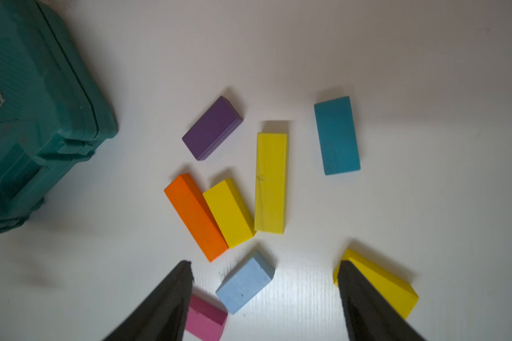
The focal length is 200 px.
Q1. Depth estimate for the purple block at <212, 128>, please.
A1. Depth: 19.8 centimeters.

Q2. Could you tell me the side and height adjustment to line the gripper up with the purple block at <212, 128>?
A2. That's 5.1 centimeters to the left and 3.0 centimeters up.

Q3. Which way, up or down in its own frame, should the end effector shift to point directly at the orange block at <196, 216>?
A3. In the gripper frame, pointing straight at the orange block at <196, 216> requires the gripper to move down.

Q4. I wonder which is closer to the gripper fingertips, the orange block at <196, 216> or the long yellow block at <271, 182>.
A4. My pick is the long yellow block.

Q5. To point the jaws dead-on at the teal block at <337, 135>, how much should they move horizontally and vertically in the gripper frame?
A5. The in-plane displacement from the gripper axis to the teal block at <337, 135> amounts to 6.5 centimeters to the right and 3.2 centimeters up.

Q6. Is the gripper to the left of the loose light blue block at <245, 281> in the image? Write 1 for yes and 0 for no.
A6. 0

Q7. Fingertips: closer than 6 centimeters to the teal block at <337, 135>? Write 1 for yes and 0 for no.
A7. 0

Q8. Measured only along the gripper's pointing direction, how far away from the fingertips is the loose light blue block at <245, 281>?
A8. 6.7 centimeters ahead.

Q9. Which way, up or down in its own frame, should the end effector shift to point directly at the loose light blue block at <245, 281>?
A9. For pointing at the loose light blue block at <245, 281>, the required vertical shift in the tool frame is down.

